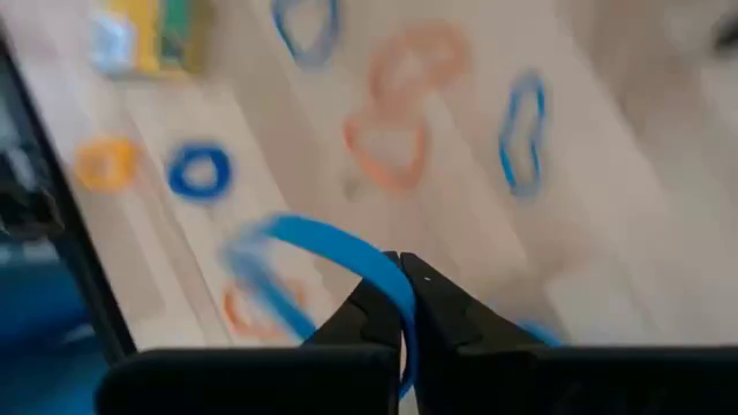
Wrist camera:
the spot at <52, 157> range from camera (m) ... 0.353
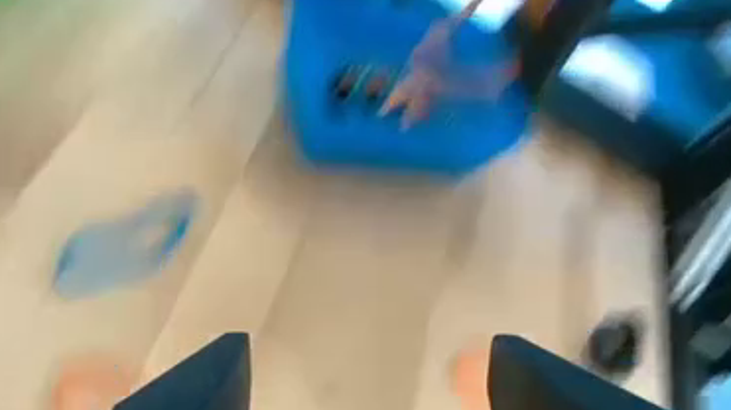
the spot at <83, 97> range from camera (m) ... 0.356
